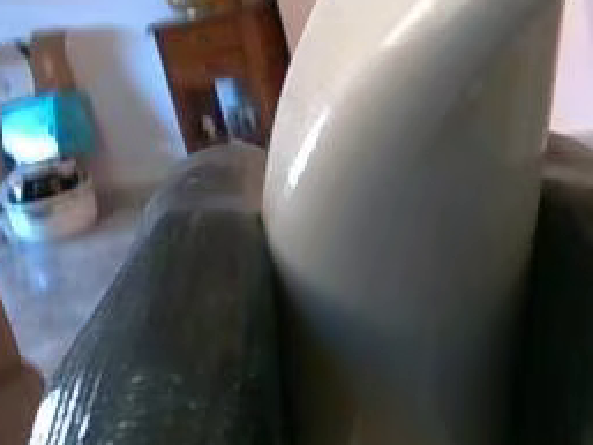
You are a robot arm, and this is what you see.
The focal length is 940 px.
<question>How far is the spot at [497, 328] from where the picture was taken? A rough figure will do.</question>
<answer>3 in.</answer>
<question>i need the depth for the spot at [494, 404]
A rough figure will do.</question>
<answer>3 in.</answer>
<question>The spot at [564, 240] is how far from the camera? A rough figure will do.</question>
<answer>3 in.</answer>
